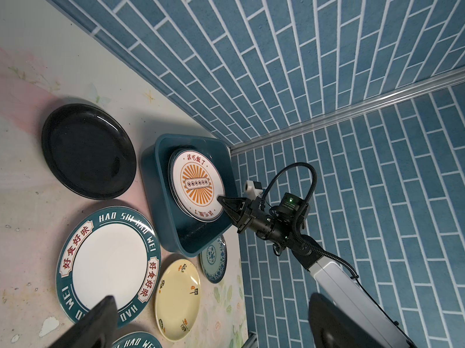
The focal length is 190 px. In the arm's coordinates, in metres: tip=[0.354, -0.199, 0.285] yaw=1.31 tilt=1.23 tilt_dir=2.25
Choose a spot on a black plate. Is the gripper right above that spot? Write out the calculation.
Black plate: pixel (88, 150)
Going straight down, the gripper lands at: (3, 291)
Gap right in the picture ≈ 0.041 m
Gap up in the picture ≈ 0.195 m
Picture right, in the arm's axes = (cos(yaw), sin(yaw)) = (cos(1.31), sin(1.31)) = (0.258, 0.966)
Picture up, in the arm's axes = (-sin(yaw), cos(yaw)) = (-0.966, 0.258)
Move = gap right * picture right + gap up * picture up = 0.041 * (0.258, 0.966) + 0.195 * (-0.966, 0.258) = (-0.178, 0.090) m
Goal = tip + move = (0.354, -0.199) + (-0.178, 0.090) = (0.176, -0.109) m
Length of the move = sqrt((-0.178)^2 + 0.090^2) = 0.199 m
Lined up (within 0.02 m)? 0.199 >= 0.02, so no
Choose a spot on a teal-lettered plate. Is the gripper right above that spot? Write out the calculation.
Teal-lettered plate: pixel (137, 336)
Going straight down, the gripper lands at: (3, 291)
Gap right in the picture ≈ 0.186 m
Gap up in the picture ≈ -0.073 m
Picture right, in the arm's axes = (cos(yaw), sin(yaw)) = (cos(1.31), sin(1.31)) = (0.258, 0.966)
Picture up, in the arm's axes = (-sin(yaw), cos(yaw)) = (-0.966, 0.258)
Move = gap right * picture right + gap up * picture up = 0.186 * (0.258, 0.966) + (-0.073) * (-0.966, 0.258) = (0.119, 0.161) m
Goal = tip + move = (0.354, -0.199) + (0.119, 0.161) = (0.473, -0.038) m
Length of the move = sqrt(0.119^2 + 0.161^2) = 0.200 m
Lined up (within 0.02 m)? 0.200 >= 0.02, so no
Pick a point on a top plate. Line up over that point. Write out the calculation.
Top plate: pixel (195, 179)
Going straight down, the gripper lands at: (3, 291)
Gap right in the picture ≈ 0.270 m
Gap up in the picture ≈ 0.225 m
Picture right, in the arm's axes = (cos(yaw), sin(yaw)) = (cos(1.31), sin(1.31)) = (0.258, 0.966)
Picture up, in the arm's axes = (-sin(yaw), cos(yaw)) = (-0.966, 0.258)
Move = gap right * picture right + gap up * picture up = 0.270 * (0.258, 0.966) + 0.225 * (-0.966, 0.258) = (-0.148, 0.319) m
Goal = tip + move = (0.354, -0.199) + (-0.148, 0.319) = (0.206, 0.120) m
Length of the move = sqrt((-0.148)^2 + 0.319^2) = 0.352 m
Lined up before the move (within 0.02 m)? 0.352 >= 0.02, so no
